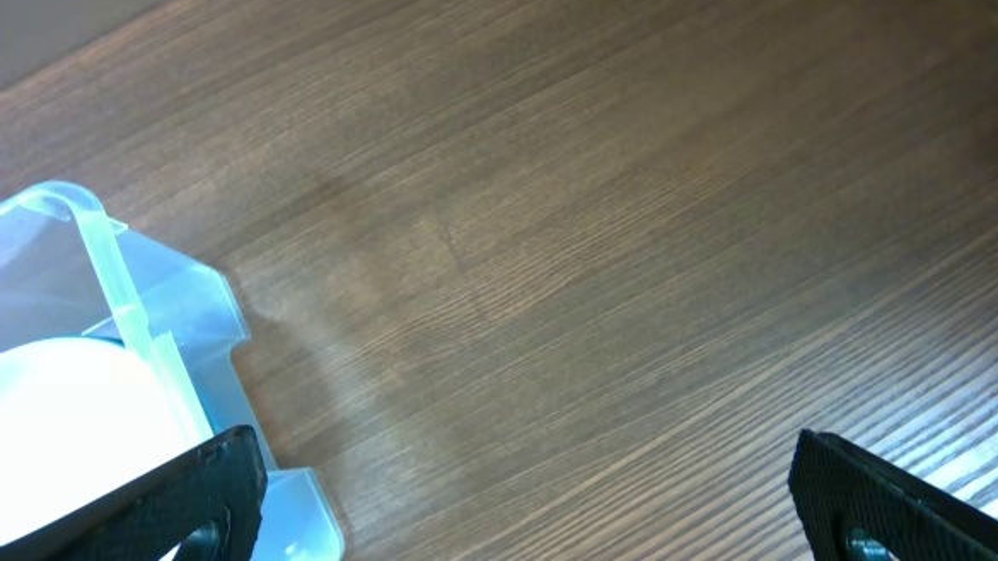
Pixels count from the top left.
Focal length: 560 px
Is the cream bowl at (69,408) left or right of the gripper, and by how much (mm)? Answer: Close to 282mm to the left.
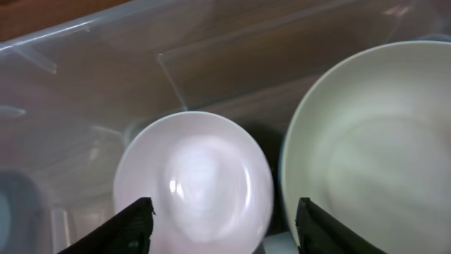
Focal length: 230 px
Is the small pale pink bowl at (194,176) left or right of the gripper, and by how much (mm)? Answer: Close to 28mm to the left.
